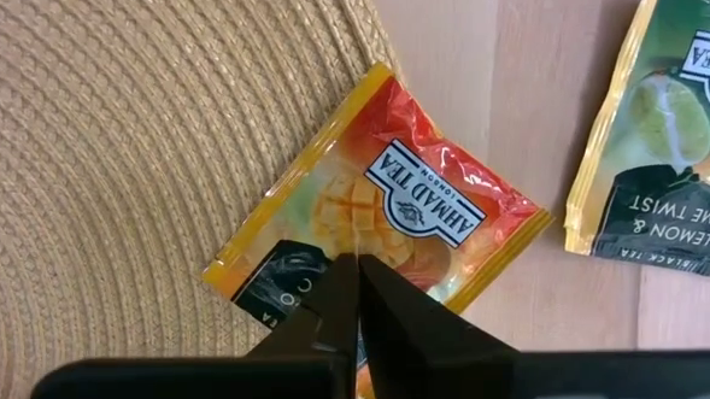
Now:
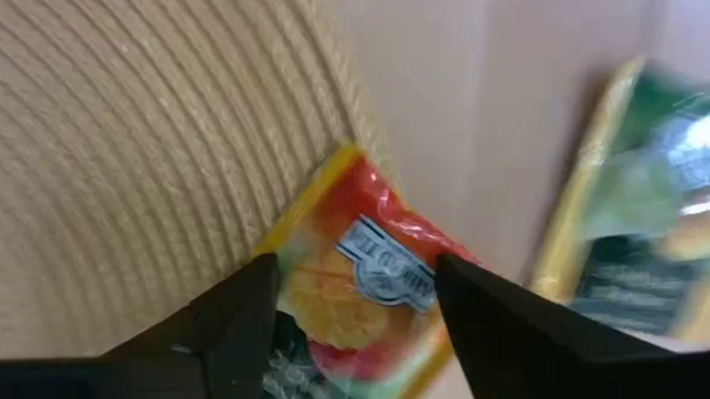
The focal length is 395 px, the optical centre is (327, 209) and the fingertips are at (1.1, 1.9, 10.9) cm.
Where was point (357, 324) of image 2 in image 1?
[385, 252]
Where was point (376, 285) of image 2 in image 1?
[406, 216]
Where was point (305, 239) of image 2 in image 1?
[332, 167]
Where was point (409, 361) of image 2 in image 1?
[441, 285]
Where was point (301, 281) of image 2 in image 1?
[327, 211]
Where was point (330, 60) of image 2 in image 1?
[344, 0]
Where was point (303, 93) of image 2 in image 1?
[320, 34]
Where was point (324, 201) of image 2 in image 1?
[354, 128]
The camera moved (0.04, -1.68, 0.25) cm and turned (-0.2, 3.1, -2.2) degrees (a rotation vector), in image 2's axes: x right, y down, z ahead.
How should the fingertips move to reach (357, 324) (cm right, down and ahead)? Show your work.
Same point in image 1: (385, 252)
Lens distortion: small
With the camera's turn undone = (385, 252) rotated by (0.2, -3.1, 2.2) degrees = (362, 252)
Parallax in y = 252 - 324 = -72 px
Pixels from centre = 252 - 209 = 43 px
Depth = (focal length * move down - pixels from centre * move ahead) / parallax = (395 * (-1.68) - 43 * 0.25) / (-72) = (-663.6 - 10.75) / (-72) = -674.35 / (-72) = 9.4 cm
Right of the camera = (x - centre x) * depth / focal length = (357 - 327) * 9.4 / 395 = 0.7 cm
Down from the camera = (y - centre y) * depth / focal length = (324 - 209) * 9.4 / 395 = 2.7 cm
From the fingertips = (right, down, depth) - fingertips = (0.7, 2.7, 9.4) - (1.1, 1.9, 10.9) = (-0.4, 0.8, -1.5) cm
Would the fingertips close on that exact spot? yes
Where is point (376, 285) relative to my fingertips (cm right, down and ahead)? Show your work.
Same point in image 1: (406, 216)
Lens distortion: small
With the camera's turn undone = (406, 216) rotated by (0.2, -3.1, 2.2) degrees = (384, 217)
Parallax in y = 217 - 285 = -68 px
Pixels from centre = 217 - 209 = 8 px
Depth = (focal length * move down - pixels from centre * move ahead) / parallax = (395 * (-1.68) - 8 * 0.25) / (-68) = (-663.6 - 2) / (-68) = -665.6 / (-68) = 9.8 cm
Right of the camera = (x - centre x) * depth / focal length = (376 - 327) * 9.8 / 395 = 1.2 cm
Down from the camera = (y - centre y) * depth / focal length = (285 - 209) * 9.8 / 395 = 1.9 cm
From the fingertips = (right, down, depth) - fingertips = (1.2, 1.9, 9.8) - (1.1, 1.9, 10.9) = (0.1, 0.0, -1.1) cm
Would the fingertips close on that exact spot? yes
